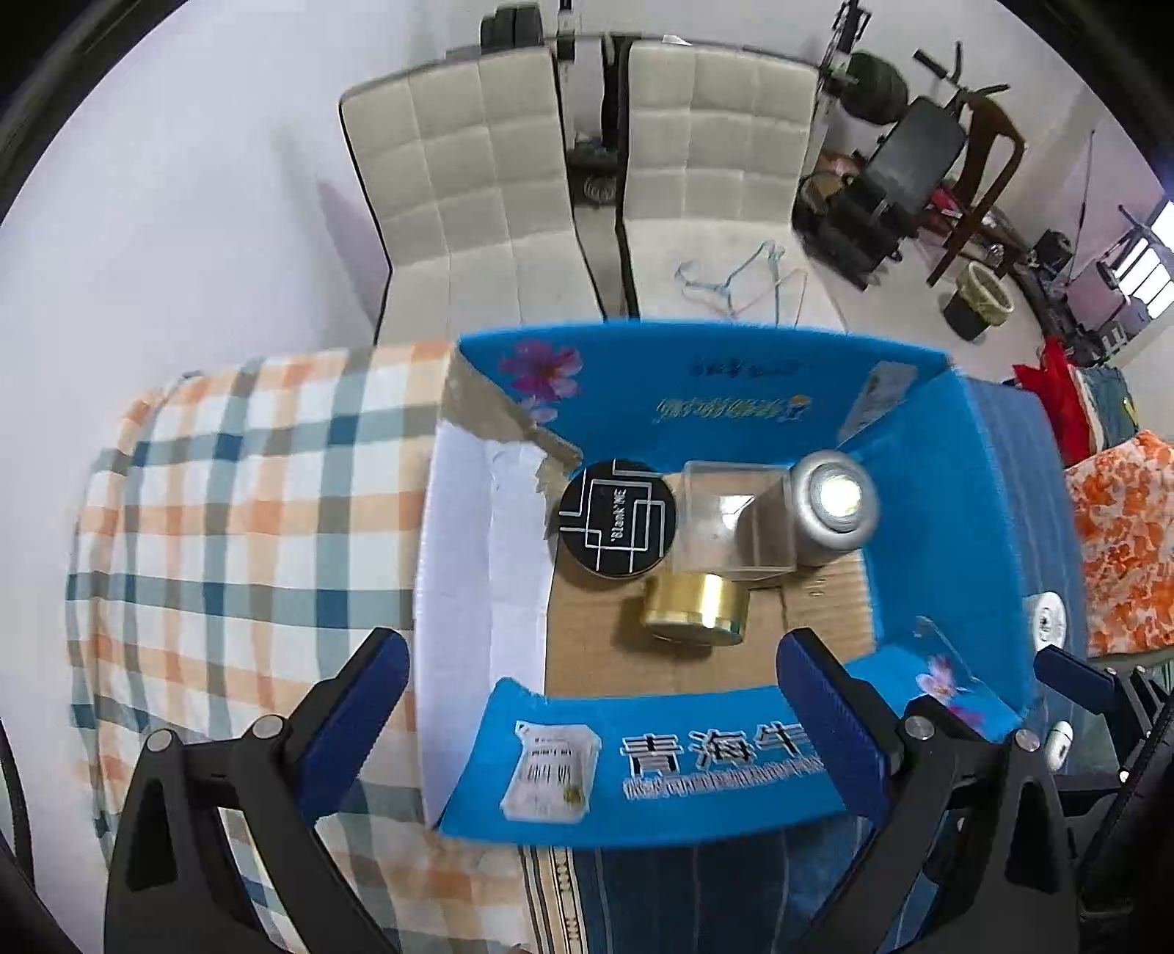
The low gold tin located at column 693, row 606 is the target; the vertical direction the open blue cardboard box located at column 734, row 389 needs to travel in the image is down.
Relative to the black round tin located at column 615, row 516, the checked cloth located at column 243, row 514 is on the left in the image.
Moving the open blue cardboard box located at column 734, row 389 over to the checked cloth located at column 243, row 514 requires a horizontal shift in the frame to the left.
